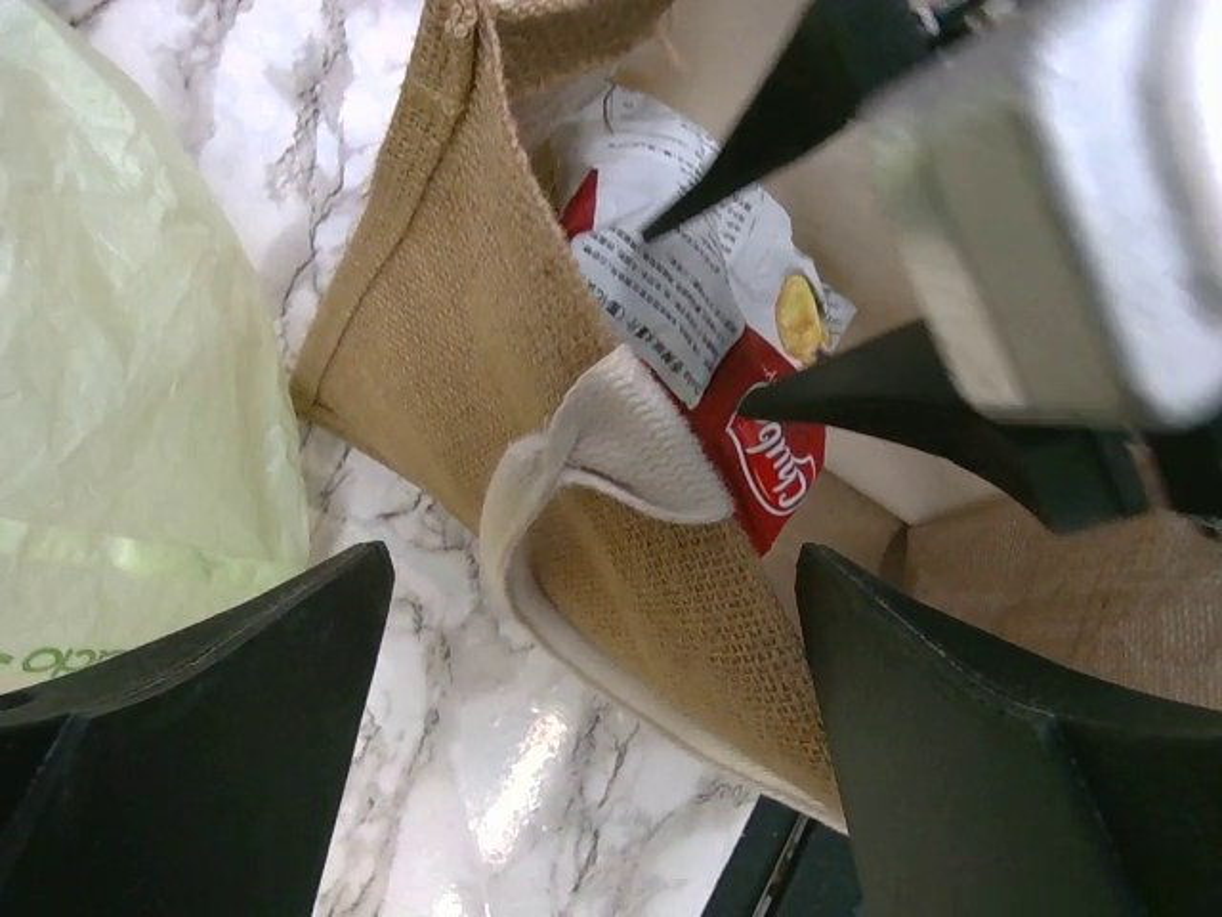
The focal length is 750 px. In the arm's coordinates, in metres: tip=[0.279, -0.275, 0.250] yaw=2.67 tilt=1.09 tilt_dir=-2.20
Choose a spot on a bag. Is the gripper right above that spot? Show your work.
Bag: at (155, 495)
Spot straight below the gripper: (473, 592)
Gap right in the picture ≈ -0.113 m
Gap up in the picture ≈ 0.028 m
Picture right, in the arm's axes = (cos(yaw), sin(yaw)) = (cos(2.67), sin(2.67)) = (-0.891, 0.454)
Picture up, in the arm's axes = (-sin(yaw), cos(yaw)) = (-0.454, -0.891)
Move = gap right × picture right + gap up × picture up = -0.113 × (-0.891, 0.454) + 0.028 × (-0.454, -0.891) = (0.088, -0.076) m
Target = tip + move = (0.279, -0.275) + (0.088, -0.076) = (0.367, -0.351) m
Distance to move = √(0.088² + (-0.076)²) = 0.116 m
Lined up (within 0.02 m)? 0.116 ≥ 0.02, so no
